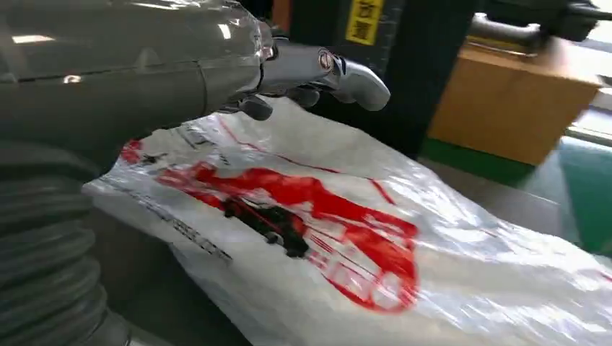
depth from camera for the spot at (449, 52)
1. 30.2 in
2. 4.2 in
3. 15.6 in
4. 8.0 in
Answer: 4.
